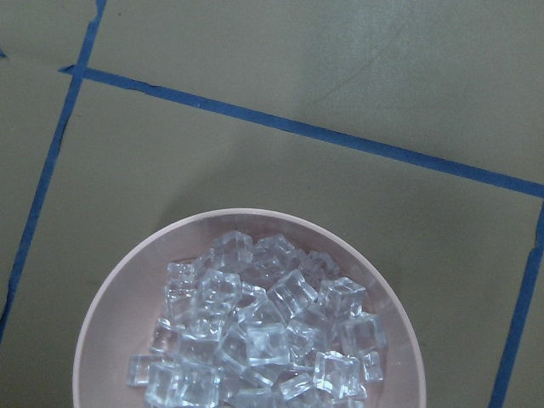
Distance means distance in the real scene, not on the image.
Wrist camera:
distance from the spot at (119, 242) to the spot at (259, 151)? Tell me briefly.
My estimate is 0.143 m.

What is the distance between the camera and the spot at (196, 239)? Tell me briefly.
Approximately 0.265 m.

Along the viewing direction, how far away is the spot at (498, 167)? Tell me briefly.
The depth is 0.310 m.

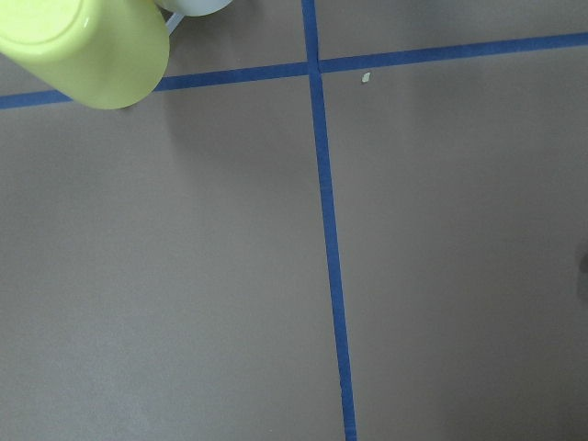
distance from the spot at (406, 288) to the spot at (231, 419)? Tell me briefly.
My estimate is 0.187 m.

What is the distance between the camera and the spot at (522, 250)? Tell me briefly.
Approximately 0.351 m.

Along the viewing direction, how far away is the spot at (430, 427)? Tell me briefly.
The depth is 0.370 m.

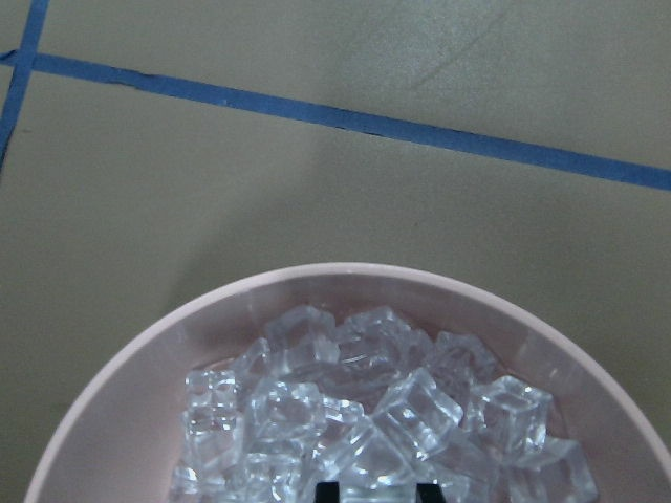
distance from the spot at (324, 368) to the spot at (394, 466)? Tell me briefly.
My estimate is 0.043 m.

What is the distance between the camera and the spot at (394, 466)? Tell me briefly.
Approximately 0.176 m.

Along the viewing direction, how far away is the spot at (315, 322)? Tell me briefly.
The depth is 0.191 m.

